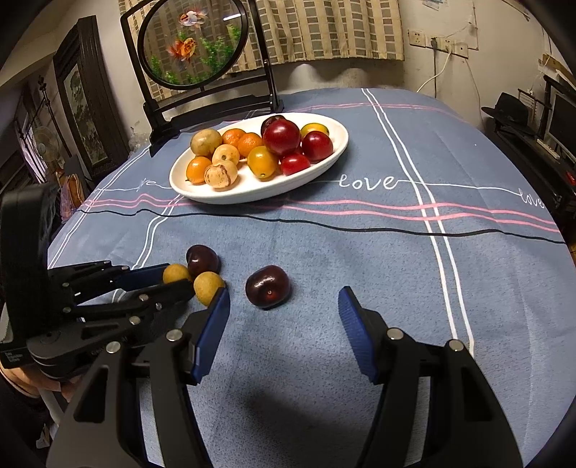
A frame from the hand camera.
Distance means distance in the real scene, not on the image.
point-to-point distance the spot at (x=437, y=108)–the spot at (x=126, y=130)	187.2cm
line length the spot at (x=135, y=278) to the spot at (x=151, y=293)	4.2cm
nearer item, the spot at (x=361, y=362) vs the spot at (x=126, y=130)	the spot at (x=361, y=362)
